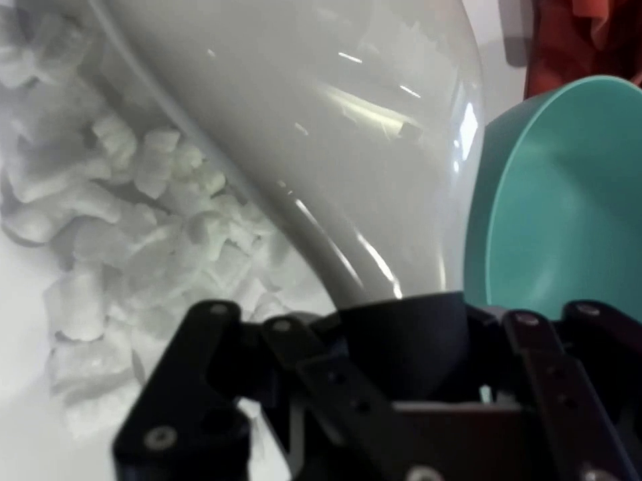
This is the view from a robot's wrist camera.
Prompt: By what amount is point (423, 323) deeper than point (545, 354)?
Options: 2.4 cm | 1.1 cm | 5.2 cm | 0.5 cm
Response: 2.4 cm

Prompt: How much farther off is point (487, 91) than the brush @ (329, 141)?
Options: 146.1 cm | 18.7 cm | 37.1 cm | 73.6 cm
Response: 18.7 cm

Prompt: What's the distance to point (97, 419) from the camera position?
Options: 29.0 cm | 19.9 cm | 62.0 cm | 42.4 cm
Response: 19.9 cm

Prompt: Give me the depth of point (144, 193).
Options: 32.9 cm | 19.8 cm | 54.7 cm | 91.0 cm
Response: 19.8 cm

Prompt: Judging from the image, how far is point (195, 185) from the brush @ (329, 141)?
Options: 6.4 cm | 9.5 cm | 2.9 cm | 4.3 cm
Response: 9.5 cm

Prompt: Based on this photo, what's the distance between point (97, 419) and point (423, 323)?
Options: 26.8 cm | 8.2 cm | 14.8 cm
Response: 14.8 cm

